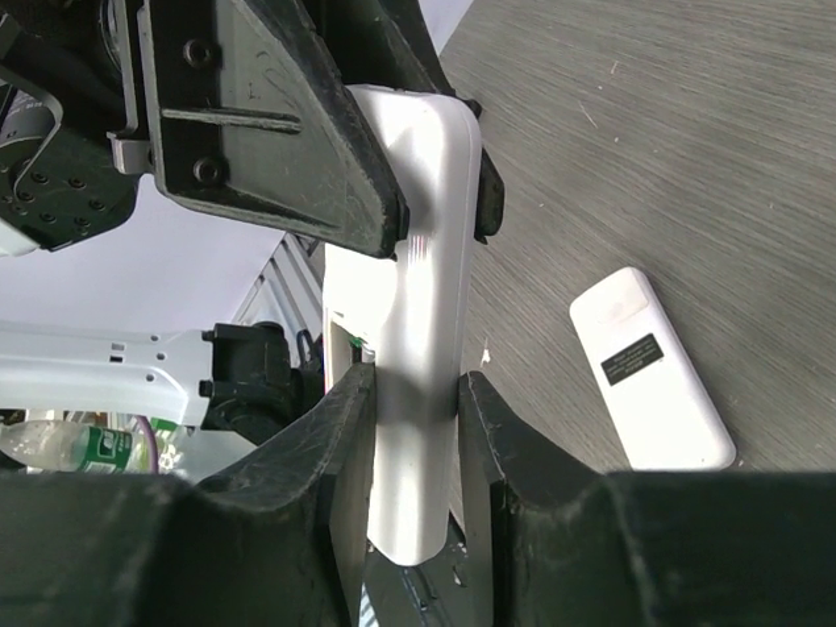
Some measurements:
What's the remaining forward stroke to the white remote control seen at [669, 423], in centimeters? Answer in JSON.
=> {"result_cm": 7.1}
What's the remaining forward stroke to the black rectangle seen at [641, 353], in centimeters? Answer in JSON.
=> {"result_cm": 11.4}
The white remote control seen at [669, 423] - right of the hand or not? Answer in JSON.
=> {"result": true}
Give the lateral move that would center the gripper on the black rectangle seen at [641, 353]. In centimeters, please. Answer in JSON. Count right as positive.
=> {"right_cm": 12.8}
